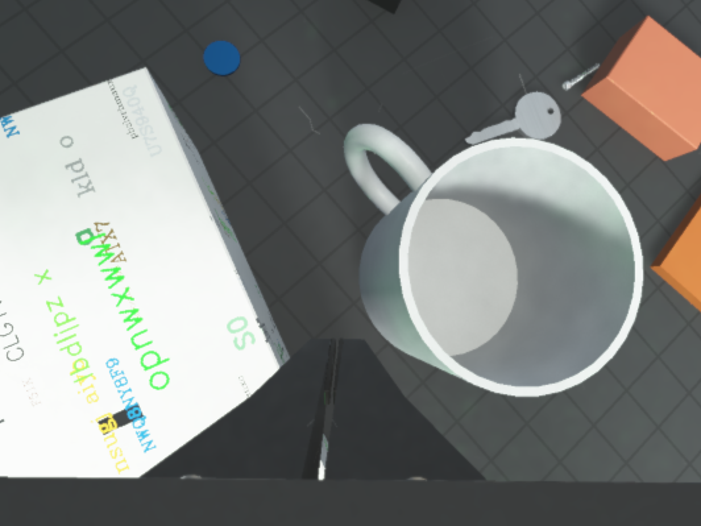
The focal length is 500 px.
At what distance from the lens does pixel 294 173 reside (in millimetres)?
265

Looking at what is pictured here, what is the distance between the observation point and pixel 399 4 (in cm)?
27.8

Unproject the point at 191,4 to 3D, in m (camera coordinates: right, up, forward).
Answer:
(-0.084, 0.137, 0.264)

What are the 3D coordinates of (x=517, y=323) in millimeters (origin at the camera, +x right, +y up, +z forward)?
(85, -31, 254)

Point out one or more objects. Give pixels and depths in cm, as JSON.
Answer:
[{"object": "coin", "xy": [222, 58], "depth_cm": 26.2}, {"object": "bolt", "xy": [577, 78], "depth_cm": 28.4}, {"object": "box", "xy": [91, 290], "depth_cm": 15.7}, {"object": "mug", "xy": [498, 261], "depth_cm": 27.0}, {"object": "key", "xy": [525, 120], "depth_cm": 27.9}, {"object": "block", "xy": [658, 90], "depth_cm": 26.6}]

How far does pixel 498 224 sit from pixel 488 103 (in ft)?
0.232

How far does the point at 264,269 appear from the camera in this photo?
0.850 feet

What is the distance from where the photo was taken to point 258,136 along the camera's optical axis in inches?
10.38

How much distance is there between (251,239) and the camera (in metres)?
0.260

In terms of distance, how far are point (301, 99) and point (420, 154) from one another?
2.81 inches

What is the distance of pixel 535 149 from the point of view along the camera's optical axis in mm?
178

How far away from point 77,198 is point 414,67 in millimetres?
191

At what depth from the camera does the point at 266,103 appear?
10.45 inches

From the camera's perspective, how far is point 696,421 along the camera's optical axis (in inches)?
11.10

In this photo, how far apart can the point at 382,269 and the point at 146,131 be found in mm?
97
